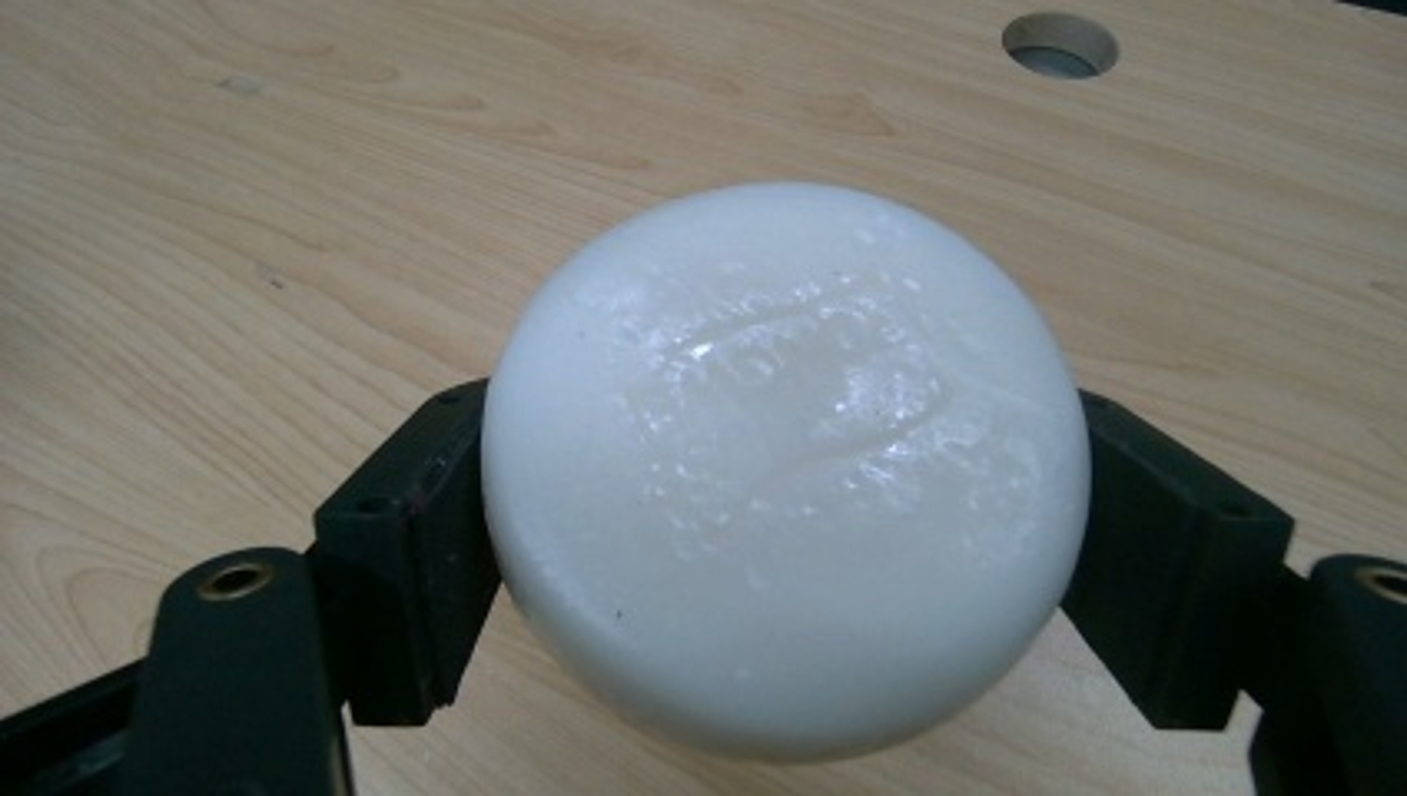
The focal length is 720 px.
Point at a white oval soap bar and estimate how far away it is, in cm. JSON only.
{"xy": [788, 449], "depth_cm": 7.3}
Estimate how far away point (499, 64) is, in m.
0.327
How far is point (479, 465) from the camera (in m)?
0.082
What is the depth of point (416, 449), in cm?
7.8
